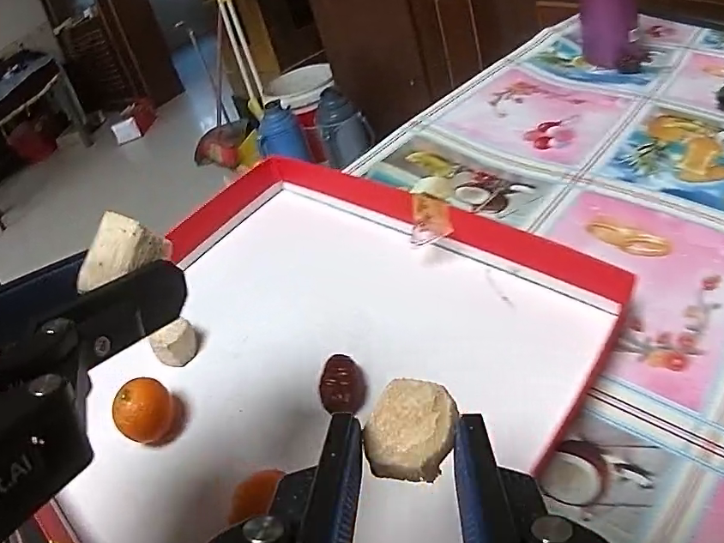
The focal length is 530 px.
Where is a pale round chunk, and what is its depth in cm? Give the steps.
Location: (410, 433)
Endpoints: (400, 479), (419, 380)
Size in the image = sqrt((419 - 400)^2 + (479 - 380)^2) = 101 px
Physical size ≈ 2.2 cm
Depth = focal length * physical size / size in the image = 530 * 2.2 / 101 = 11.5 cm
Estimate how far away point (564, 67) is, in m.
0.464
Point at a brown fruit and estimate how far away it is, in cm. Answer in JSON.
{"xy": [343, 383], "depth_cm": 22.0}
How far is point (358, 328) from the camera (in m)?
0.261
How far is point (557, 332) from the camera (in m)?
0.239
